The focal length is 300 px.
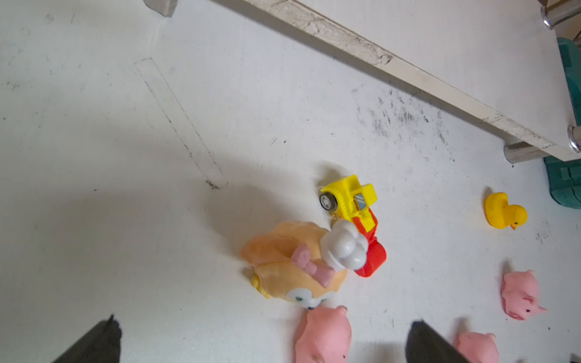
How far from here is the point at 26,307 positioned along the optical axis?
0.13m

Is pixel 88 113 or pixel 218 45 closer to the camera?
pixel 88 113

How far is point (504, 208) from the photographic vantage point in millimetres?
354

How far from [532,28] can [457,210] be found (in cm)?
23.2

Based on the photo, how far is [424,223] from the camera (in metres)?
0.30

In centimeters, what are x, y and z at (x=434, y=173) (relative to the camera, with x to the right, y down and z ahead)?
(14.8, -0.9, 32.3)

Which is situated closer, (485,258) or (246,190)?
(246,190)

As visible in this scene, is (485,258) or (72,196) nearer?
(72,196)

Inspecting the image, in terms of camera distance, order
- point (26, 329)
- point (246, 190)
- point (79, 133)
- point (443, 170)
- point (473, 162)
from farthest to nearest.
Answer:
point (473, 162), point (443, 170), point (246, 190), point (79, 133), point (26, 329)

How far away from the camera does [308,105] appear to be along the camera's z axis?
0.24m

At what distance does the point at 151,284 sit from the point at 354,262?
0.11 meters

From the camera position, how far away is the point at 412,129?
1.036 ft

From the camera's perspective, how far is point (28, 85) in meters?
0.14

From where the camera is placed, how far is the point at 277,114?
22.5cm

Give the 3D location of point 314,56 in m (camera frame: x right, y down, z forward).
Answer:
(0.020, -0.102, 0.257)

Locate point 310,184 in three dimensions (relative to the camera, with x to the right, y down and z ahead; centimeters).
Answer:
(1.5, 0.1, 23.0)

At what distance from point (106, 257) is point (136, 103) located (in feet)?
0.28

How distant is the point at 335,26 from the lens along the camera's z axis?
0.18m

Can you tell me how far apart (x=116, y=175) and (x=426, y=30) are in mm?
242

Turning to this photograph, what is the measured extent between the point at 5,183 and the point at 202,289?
0.11 metres

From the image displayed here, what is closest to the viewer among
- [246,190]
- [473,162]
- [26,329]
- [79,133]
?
[26,329]

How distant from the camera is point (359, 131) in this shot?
272 millimetres

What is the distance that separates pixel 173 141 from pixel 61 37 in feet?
0.26
